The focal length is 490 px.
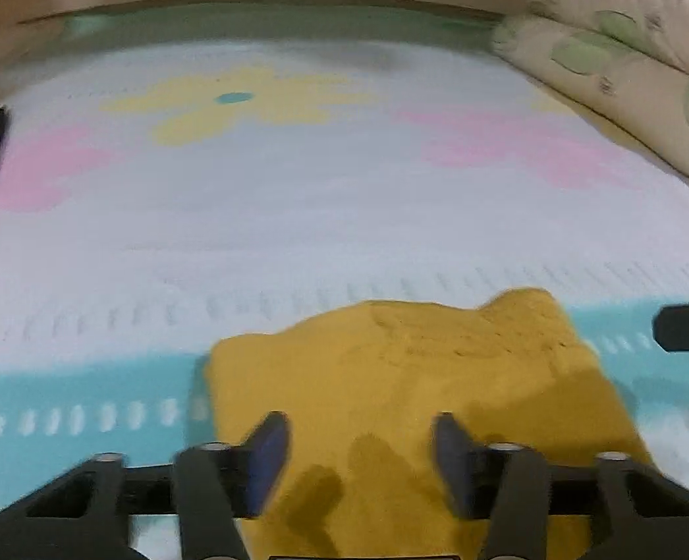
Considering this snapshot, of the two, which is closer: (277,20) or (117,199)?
(117,199)

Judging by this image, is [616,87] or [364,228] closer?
[364,228]

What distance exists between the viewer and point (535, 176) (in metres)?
0.467

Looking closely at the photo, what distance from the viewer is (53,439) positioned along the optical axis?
0.673 ft

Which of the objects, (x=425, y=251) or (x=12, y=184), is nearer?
(x=425, y=251)

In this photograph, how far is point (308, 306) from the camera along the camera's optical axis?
0.293m

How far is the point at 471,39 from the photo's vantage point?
3.110ft

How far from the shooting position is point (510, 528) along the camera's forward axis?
0.067 metres

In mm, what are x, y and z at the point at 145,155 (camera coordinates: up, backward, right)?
(124, -445, -195)

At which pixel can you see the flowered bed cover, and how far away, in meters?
[302,215], 0.372 meters

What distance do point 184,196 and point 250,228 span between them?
0.079 m

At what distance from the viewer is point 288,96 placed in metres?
0.585

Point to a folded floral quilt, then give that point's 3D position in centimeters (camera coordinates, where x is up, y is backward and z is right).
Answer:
[684,90], at (26.2, -50.3, 44.2)

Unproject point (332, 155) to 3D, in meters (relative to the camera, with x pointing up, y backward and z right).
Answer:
(0.119, -0.461, -0.012)

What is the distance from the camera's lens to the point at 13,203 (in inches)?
14.72

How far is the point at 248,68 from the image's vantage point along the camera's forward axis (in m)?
0.671

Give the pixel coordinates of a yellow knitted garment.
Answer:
(414,387)

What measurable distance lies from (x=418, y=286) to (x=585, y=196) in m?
0.251

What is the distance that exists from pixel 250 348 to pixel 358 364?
0.175 ft
